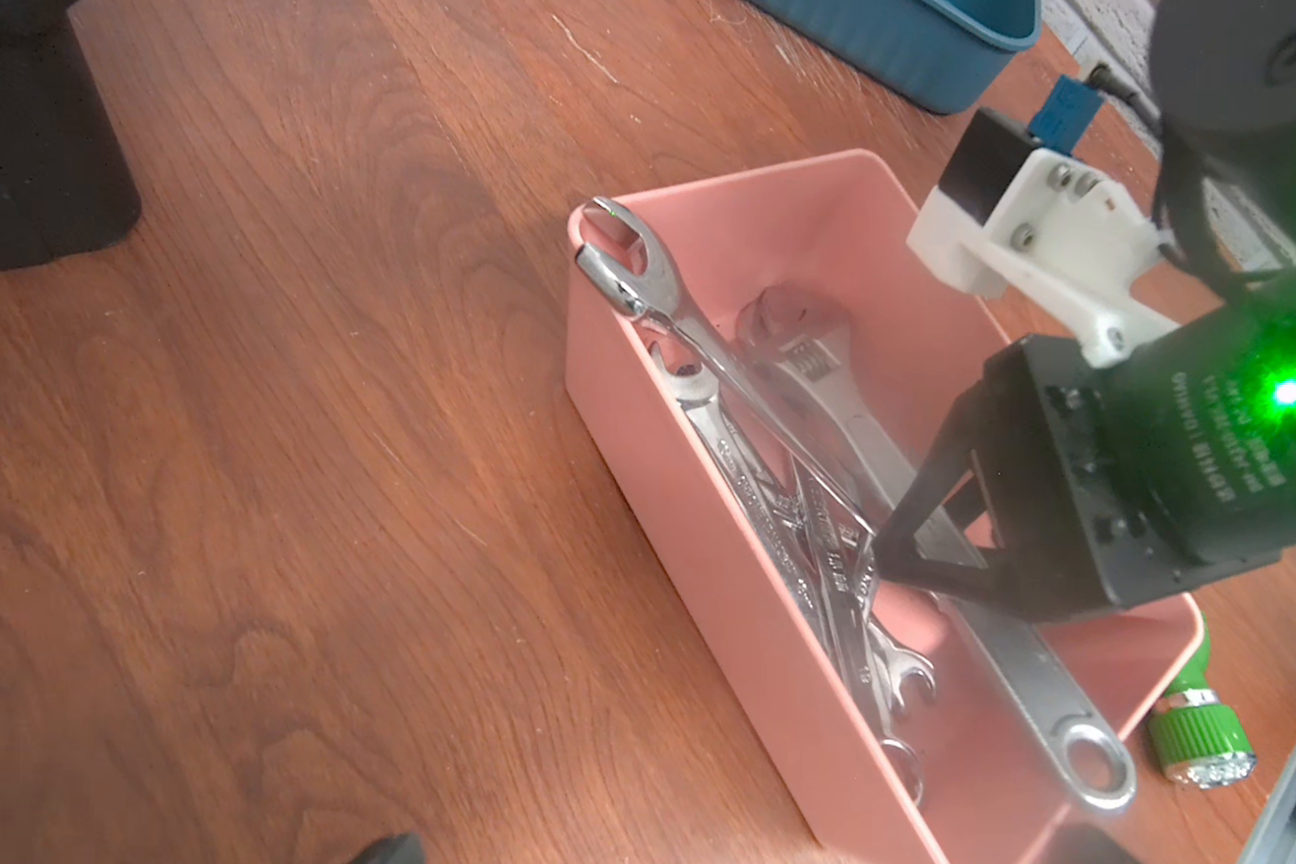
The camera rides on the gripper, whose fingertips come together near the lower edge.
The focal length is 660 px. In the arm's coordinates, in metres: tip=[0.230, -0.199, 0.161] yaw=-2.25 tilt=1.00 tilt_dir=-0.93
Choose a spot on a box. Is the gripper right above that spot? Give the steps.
Box: at (711, 586)
Spot straight below the gripper: (583, 840)
Error right in the picture ~ 0.031 m
Error up in the picture ~ 0.074 m
Picture right, in the arm's axes = (cos(yaw), sin(yaw)) = (cos(-2.25), sin(-2.25)) = (-0.628, -0.778)
Picture up, in the arm's axes = (-sin(yaw), cos(yaw)) = (0.778, -0.628)
Move = error right * picture right + error up * picture up = 0.031 * (-0.628, -0.778) + 0.074 * (0.778, -0.628) = (0.038, -0.071) m
New position = tip + move = (0.230, -0.199) + (0.038, -0.071) = (0.268, -0.270) m
Distance to move = sqrt(0.038**2 + (-0.071)**2) = 0.081 m
Lined up (within 0.02 m)? 0.081 >= 0.02, so no
